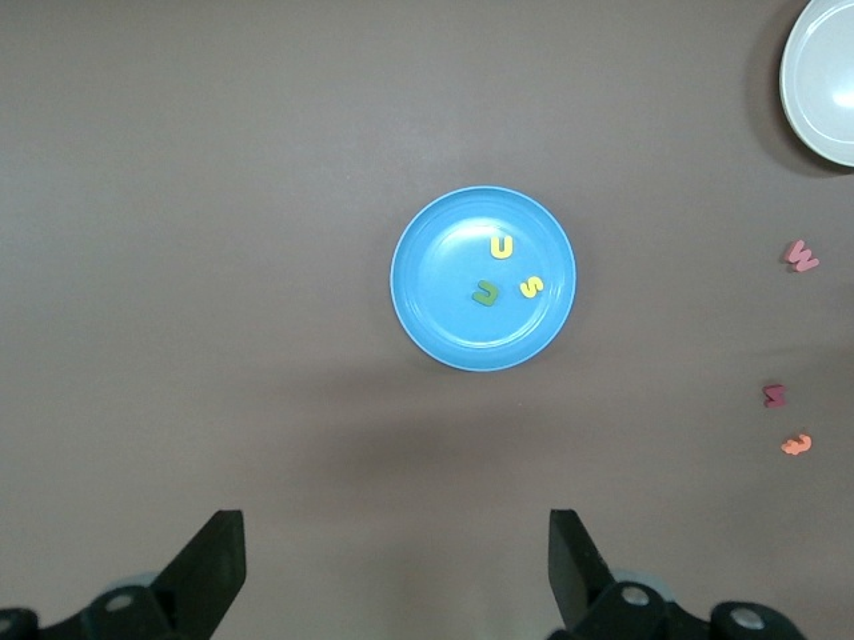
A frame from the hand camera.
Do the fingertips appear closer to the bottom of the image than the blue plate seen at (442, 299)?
Yes.
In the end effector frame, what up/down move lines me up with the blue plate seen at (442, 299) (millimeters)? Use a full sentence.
In the gripper's own frame, the blue plate seen at (442, 299)'s up/down displacement from the approach line is 56 mm up.
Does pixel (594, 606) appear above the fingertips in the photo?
No.
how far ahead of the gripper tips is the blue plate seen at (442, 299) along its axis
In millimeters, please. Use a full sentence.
The approach depth from the fingertips to the blue plate seen at (442, 299) is about 411 mm.
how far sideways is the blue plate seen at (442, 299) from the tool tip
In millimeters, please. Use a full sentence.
Laterally, the blue plate seen at (442, 299) lies away from the gripper tips by 22 mm to the right.
